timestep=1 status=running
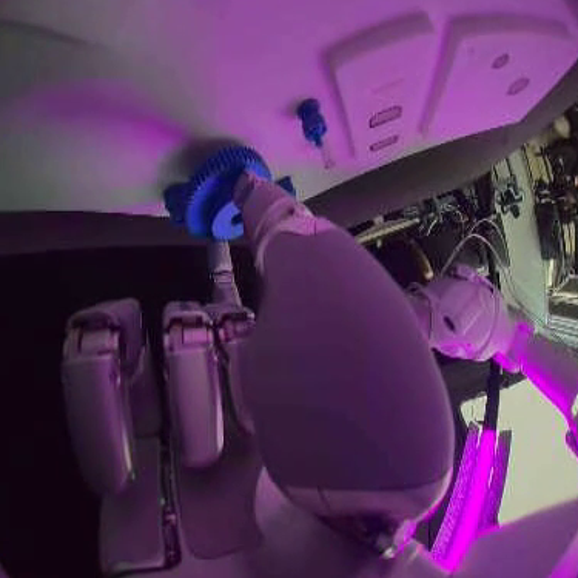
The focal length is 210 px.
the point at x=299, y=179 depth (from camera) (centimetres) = 19.1
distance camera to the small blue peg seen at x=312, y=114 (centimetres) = 9.8
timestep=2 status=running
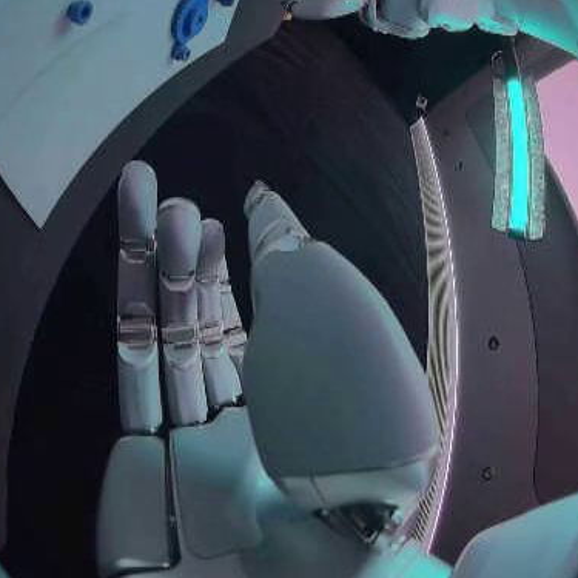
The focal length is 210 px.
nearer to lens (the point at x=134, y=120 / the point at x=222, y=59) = point at x=134, y=120
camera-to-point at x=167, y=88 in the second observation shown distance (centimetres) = 21.5
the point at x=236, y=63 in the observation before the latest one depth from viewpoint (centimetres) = 6.2
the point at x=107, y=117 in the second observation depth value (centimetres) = 13.2
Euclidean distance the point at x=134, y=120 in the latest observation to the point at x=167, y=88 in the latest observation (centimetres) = 7.0
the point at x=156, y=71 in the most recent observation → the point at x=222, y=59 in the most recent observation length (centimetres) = 24.6
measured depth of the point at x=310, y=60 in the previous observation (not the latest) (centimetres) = 7.0
